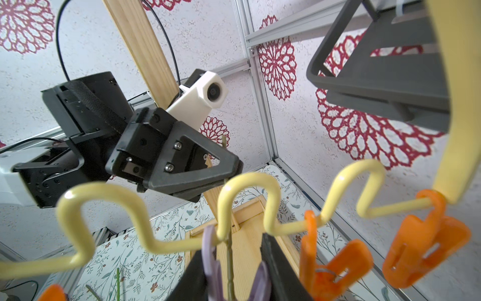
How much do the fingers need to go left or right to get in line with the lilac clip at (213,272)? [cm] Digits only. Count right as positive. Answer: -1.1
